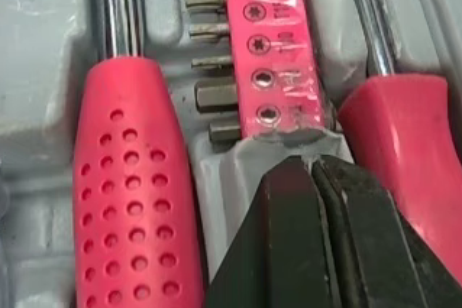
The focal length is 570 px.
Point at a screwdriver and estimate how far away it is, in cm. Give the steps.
Location: (394, 120)
Opposite edges: (354, 157), (448, 117)
Apparent size = sqrt((448 - 354)**2 + (157 - 117)**2) = 102 px
True size ~ 1.9 cm
Distance = focal length * true size / apparent size = 570 * 1.9 / 102 = 10.6 cm
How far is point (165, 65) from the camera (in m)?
0.12
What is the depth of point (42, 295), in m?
0.10
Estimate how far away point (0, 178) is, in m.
0.10
